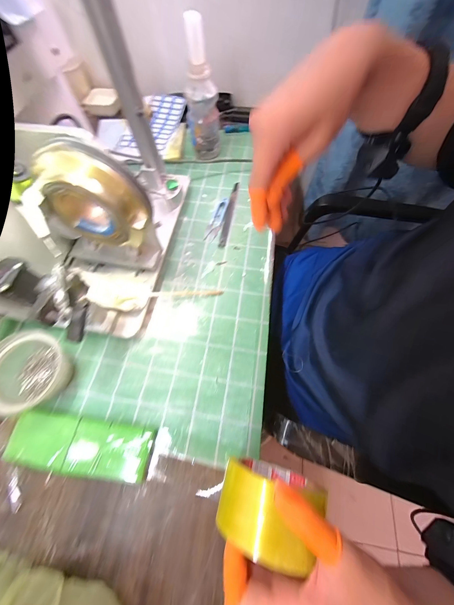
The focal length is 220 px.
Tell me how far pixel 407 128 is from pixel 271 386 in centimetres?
50.0

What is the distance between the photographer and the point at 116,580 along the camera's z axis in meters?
0.236

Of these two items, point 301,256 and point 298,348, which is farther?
point 301,256

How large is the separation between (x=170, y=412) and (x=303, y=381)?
0.210m

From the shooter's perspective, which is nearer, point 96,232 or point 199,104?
point 96,232

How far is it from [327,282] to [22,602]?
0.494 metres

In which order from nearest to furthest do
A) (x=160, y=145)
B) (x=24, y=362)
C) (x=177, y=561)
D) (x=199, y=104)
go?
1. (x=177, y=561)
2. (x=24, y=362)
3. (x=199, y=104)
4. (x=160, y=145)

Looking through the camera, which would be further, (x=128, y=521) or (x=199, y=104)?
(x=199, y=104)

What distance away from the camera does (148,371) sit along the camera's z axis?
324mm

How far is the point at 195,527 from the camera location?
25.4 cm

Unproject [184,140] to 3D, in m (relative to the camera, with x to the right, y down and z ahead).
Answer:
(-0.104, -0.398, 0.542)

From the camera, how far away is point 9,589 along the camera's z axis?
0.210m

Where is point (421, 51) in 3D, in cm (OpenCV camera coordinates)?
(17.5, -22.6, 19.8)

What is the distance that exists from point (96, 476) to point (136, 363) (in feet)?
0.443

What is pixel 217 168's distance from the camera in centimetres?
49.1

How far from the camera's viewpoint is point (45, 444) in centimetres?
28.0

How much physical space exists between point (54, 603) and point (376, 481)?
37.0cm

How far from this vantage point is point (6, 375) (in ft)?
1.026

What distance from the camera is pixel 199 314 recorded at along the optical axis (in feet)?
1.170

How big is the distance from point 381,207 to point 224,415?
52.4cm

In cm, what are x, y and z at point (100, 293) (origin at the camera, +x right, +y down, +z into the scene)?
(-18.7, -1.3, 32.6)

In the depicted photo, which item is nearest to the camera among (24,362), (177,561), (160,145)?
(177,561)

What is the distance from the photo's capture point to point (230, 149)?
51.9 centimetres
